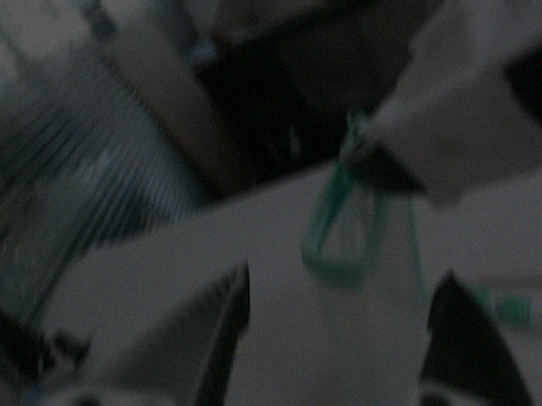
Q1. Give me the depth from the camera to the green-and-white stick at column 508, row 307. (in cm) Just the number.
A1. 30.4

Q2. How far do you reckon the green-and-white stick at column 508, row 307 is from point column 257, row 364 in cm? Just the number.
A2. 21.5

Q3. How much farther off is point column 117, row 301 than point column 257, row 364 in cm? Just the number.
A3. 12.6

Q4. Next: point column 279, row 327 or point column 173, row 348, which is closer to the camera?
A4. point column 173, row 348

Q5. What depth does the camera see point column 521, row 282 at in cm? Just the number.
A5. 31.8

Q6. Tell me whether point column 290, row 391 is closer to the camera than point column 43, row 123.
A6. Yep

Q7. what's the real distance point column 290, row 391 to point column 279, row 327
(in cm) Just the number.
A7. 6.2

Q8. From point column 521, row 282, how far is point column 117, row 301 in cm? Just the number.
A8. 43.0

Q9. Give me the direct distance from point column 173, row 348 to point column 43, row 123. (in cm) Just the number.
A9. 77.7

